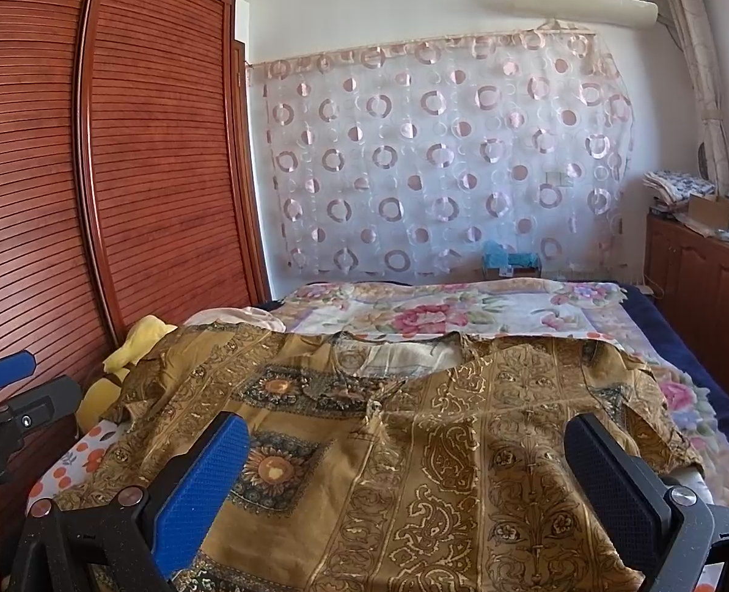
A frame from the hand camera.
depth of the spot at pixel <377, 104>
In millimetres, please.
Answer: 2030 mm
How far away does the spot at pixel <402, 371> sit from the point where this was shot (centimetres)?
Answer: 45.0 cm
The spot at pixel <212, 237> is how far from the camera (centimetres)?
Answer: 128.2 cm
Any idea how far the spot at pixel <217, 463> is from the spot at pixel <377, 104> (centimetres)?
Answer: 226.7 cm
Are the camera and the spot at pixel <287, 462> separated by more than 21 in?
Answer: no
